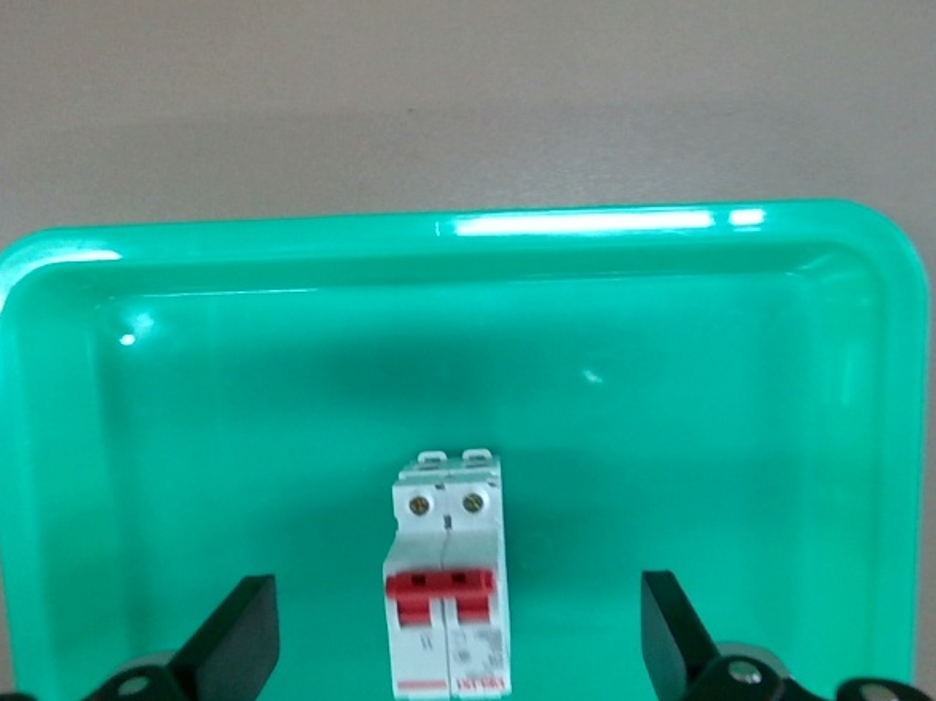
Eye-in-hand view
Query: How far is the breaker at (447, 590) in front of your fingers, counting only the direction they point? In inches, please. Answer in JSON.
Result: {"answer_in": 0.7}
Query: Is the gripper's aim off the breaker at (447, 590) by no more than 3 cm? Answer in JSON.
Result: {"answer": true}
